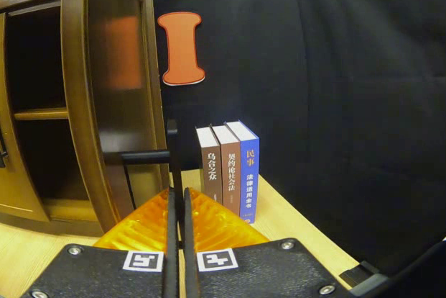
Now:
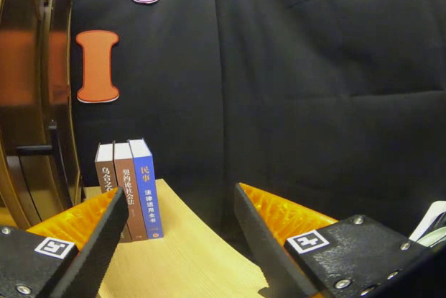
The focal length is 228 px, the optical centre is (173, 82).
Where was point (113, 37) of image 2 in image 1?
[196, 18]
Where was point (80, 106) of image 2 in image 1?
[166, 90]
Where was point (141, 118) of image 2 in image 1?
[228, 99]
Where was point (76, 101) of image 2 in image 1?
[163, 85]
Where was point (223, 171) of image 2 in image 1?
[306, 152]
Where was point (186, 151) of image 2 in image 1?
[271, 133]
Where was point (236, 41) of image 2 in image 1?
[317, 19]
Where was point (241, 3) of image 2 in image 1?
out of view
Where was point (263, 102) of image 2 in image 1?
[347, 83]
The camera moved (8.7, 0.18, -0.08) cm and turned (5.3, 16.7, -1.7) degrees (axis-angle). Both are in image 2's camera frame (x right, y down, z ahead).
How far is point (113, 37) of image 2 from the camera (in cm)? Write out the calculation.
Same point in image 1: (196, 18)
Lens distortion: too large to triangulate
Depth by eye ≈ 94.5 cm
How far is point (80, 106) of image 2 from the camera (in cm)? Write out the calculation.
Same point in image 1: (166, 90)
Lens distortion: too large to triangulate
Depth by eye ≈ 89.1 cm
